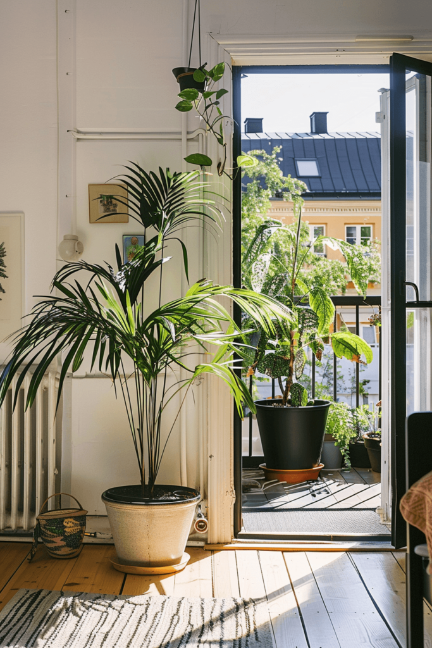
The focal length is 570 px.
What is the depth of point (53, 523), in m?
2.32
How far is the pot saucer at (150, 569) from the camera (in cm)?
217.8
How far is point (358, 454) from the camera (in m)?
3.90
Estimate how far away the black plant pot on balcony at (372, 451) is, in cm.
374.4
